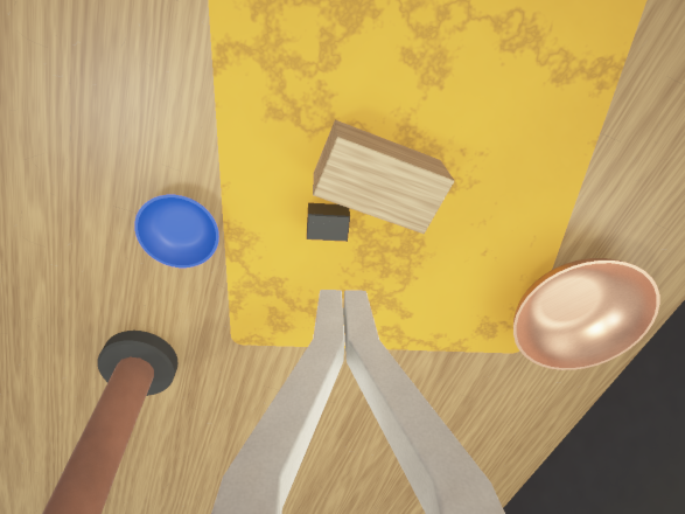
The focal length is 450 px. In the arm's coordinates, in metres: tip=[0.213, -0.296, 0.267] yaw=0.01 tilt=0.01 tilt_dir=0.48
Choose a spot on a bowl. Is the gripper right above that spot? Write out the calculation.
Bowl: at (176, 230)
Where the gripper would land: (325, 108)
Offset right in the picture ≈ -0.148 m
Offset up in the picture ≈ -0.124 m
Picture right, in the arm's axes = (cos(yaw), sin(yaw)) = (cos(0.01), sin(0.01)) = (1.000, 0.010)
Picture up, in the arm's axes = (-sin(yaw), cos(yaw)) = (-0.010, 1.000)
Move = offset right × picture right + offset up × picture up = -0.148 × (1.000, 0.010) + (-0.124) × (-0.010, 1.000) = (-0.147, -0.125) m
Goal = tip + move = (0.213, -0.296) + (-0.147, -0.125) = (0.066, -0.421) m
Length of the move = √((-0.147)² + (-0.125)²) = 0.193 m
Lined up (within 0.02 m)? 0.193 ≥ 0.02, so no
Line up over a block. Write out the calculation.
Block: at (381, 178)
Where the gripper would land: (325, 108)
Offset right in the picture ≈ 0.046 m
Offset up in the picture ≈ -0.044 m
Picture right, in the arm's axes = (cos(yaw), sin(yaw)) = (cos(0.01), sin(0.01)) = (1.000, 0.010)
Picture up, in the arm's axes = (-sin(yaw), cos(yaw)) = (-0.010, 1.000)
Move = offset right × picture right + offset up × picture up = 0.046 × (1.000, 0.010) + (-0.044) × (-0.010, 1.000) = (0.046, -0.044) m
Goal = tip + move = (0.213, -0.296) + (0.046, -0.044) = (0.259, -0.340) m
Length of the move = √(0.046² + (-0.044)²) = 0.064 m
Lined up already (within 0.02 m)? 0.064 ≥ 0.02, so no
